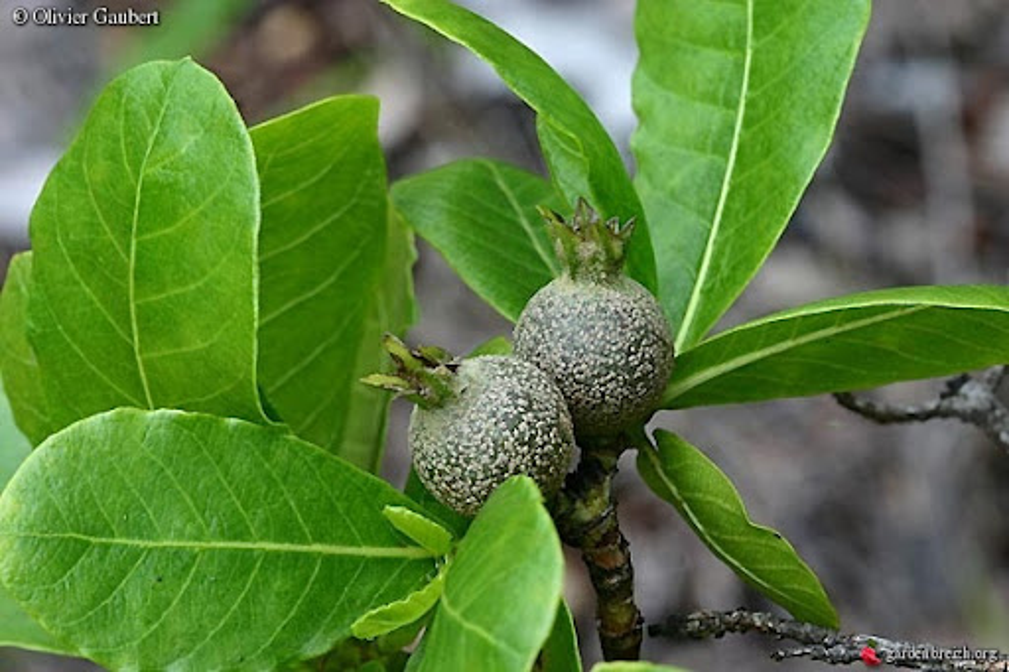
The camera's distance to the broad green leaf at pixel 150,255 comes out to 35.9 cm.
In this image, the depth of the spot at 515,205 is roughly 42.9 cm.
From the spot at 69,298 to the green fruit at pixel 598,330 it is 8.6 cm.
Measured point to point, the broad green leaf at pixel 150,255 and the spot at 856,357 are 11.6 cm apart.
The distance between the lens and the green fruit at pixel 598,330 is 35.7 cm.
